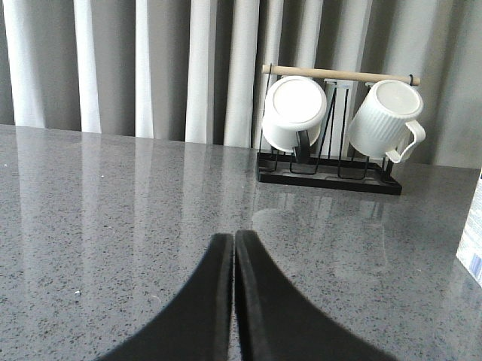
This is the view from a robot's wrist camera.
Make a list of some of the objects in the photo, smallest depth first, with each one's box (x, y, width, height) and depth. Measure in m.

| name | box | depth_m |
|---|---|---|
| white mug | [262, 76, 65, 77] | 0.510 |
| white mug | [347, 80, 79, 83] | 0.512 |
| black dish rack | [256, 67, 146, 129] | 0.613 |

